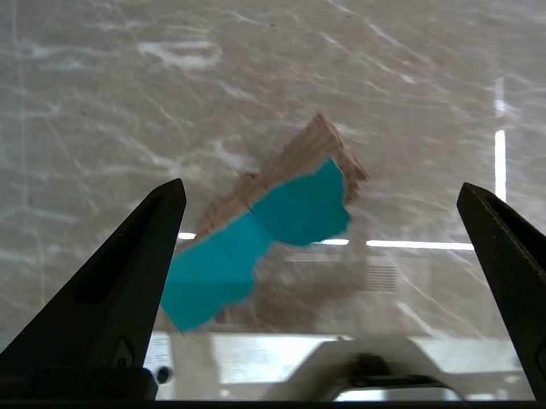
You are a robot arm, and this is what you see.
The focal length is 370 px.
depth of the spot at pixel [534, 84]
Use metres. Tell me briefly. The distance between the lens and the spot at pixel [534, 84] is 0.209 meters.
depth of the spot at pixel [288, 42]
Use metres. Tell me briefly. The distance between the lens and the spot at pixel [288, 42] is 0.204 meters.
depth of the spot at pixel [303, 297]
Use metres. Tell me briefly. The distance between the lens and the spot at pixel [303, 297] is 0.189 meters.
depth of the spot at pixel [73, 191]
Use metres. Tell me briefly. The distance between the lens and the spot at pixel [73, 191] is 0.189 meters.
